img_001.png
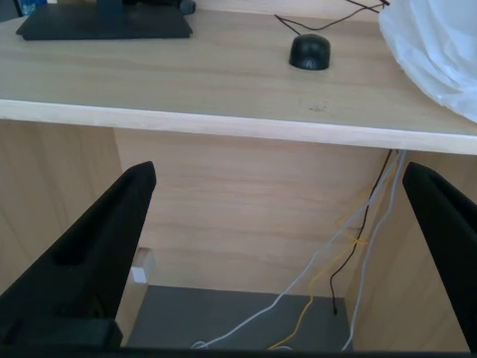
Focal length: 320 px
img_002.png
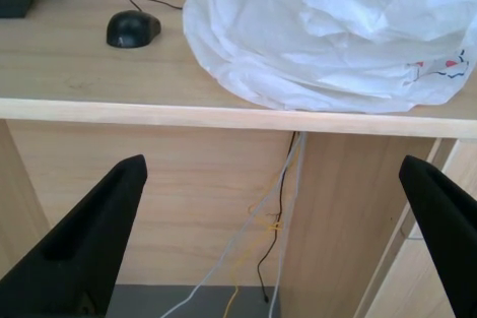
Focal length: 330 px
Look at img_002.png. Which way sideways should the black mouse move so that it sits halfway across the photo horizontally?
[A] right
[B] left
A

